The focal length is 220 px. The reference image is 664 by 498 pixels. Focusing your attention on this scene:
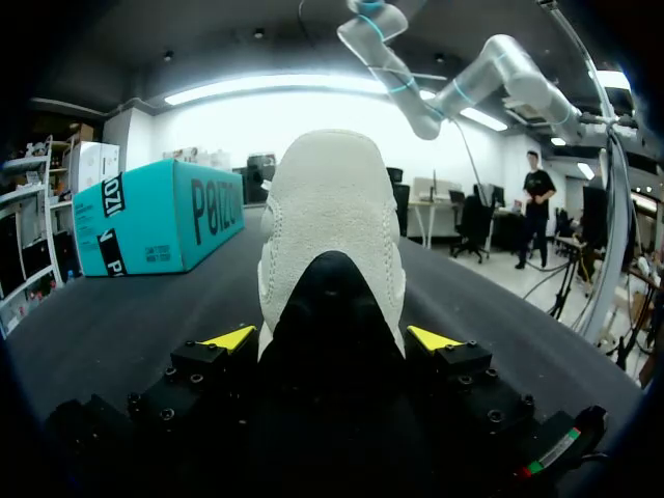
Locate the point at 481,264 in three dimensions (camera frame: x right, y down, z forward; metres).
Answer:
(2.080, 0.133, 2.542)

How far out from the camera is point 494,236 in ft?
10.976

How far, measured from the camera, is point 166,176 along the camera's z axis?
0.692 ft

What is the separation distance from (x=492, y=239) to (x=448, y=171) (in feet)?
5.064

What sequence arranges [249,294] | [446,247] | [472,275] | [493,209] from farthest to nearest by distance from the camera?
[446,247], [493,209], [472,275], [249,294]

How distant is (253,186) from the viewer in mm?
2502

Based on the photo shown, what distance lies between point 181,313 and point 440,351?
20.2 cm

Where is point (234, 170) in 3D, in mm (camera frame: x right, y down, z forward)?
(-1277, -1098, 2524)

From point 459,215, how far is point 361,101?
7.670 ft

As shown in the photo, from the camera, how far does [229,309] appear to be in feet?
0.578

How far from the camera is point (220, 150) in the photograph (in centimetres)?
248.3

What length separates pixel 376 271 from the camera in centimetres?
10.0

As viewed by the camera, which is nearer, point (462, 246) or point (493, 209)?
point (493, 209)

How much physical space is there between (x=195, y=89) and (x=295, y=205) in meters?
3.393

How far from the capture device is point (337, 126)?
2.845 meters

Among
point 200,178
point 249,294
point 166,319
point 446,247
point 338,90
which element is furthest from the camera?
point 446,247

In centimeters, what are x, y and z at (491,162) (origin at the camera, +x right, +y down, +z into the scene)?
(325.2, -188.7, 332.8)

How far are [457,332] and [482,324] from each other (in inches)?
1.21

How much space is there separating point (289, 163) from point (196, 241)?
0.863 feet

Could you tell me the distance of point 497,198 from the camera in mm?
3279

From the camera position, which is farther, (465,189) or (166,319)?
(465,189)

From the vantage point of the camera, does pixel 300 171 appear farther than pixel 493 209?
No

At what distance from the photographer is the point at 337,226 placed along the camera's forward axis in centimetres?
10.2
